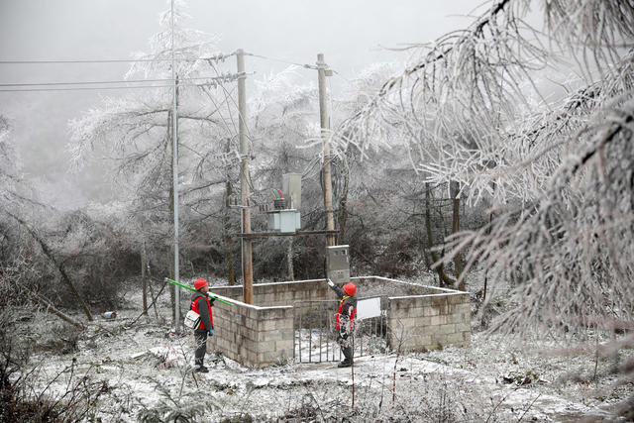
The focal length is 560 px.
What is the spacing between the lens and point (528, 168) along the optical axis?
177 inches

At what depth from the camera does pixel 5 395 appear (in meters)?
5.57

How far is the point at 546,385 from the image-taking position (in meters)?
8.45

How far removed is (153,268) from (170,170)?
6.92m

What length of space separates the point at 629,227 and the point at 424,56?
5.83 feet

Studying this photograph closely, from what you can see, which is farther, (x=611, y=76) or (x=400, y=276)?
(x=400, y=276)

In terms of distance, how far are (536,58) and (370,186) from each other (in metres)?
18.7

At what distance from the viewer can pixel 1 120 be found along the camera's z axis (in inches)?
694

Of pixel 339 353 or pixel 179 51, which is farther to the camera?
pixel 179 51

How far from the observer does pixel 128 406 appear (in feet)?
22.5

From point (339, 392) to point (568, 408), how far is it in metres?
3.08

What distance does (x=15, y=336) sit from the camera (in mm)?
8914

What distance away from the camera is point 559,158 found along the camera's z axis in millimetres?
5168

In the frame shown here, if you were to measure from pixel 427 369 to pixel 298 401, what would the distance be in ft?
10.6

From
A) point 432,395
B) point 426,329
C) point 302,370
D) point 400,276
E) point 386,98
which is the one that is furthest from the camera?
point 400,276

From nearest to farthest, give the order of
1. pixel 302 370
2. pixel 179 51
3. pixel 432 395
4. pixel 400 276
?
pixel 432 395
pixel 302 370
pixel 179 51
pixel 400 276

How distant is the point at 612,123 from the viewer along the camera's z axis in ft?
8.58

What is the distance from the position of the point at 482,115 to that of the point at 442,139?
32 centimetres

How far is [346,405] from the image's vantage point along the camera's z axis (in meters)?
7.05

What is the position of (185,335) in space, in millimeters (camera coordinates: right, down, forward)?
(-3646, 3439, 15547)

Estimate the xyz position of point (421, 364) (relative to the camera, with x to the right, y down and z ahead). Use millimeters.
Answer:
(1910, 2787, 10227)

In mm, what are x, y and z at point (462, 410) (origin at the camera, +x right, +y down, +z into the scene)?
(1730, 2373, 6672)
